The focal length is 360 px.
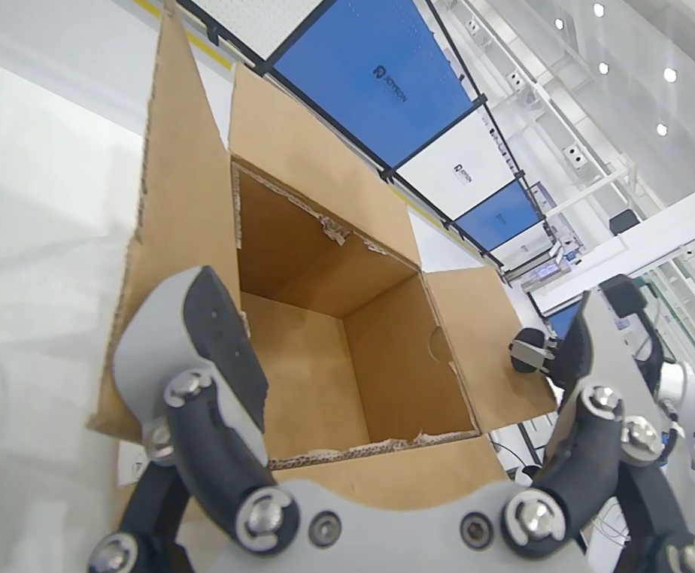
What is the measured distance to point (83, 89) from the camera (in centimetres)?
127.0

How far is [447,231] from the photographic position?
424.9cm

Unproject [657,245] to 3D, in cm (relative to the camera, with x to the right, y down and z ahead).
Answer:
(473.5, -62.2, 482.4)

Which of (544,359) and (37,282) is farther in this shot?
(544,359)

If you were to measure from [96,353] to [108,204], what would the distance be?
0.158 m

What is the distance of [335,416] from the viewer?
45.5cm

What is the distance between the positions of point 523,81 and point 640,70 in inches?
72.72

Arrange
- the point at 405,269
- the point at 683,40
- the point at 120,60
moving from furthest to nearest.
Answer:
the point at 683,40 > the point at 120,60 > the point at 405,269

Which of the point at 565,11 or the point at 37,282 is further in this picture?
the point at 565,11

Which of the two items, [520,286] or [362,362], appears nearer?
[362,362]

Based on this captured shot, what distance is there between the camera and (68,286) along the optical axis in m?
0.319

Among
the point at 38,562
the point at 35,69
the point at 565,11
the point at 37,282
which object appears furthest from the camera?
the point at 565,11

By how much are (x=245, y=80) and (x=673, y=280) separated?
25.513 ft

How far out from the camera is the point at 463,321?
1.516 ft

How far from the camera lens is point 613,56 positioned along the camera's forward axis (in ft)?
17.126

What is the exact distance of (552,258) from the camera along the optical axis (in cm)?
530.7

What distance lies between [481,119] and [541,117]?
153.10 inches

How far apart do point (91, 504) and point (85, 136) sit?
0.352 m

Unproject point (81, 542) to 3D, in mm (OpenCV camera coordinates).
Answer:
(-172, 165, 245)

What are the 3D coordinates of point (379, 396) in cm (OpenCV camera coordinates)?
(4.3, 14.8, 48.2)

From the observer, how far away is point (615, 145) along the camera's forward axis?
542.6cm

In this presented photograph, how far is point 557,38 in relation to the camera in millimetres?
5769
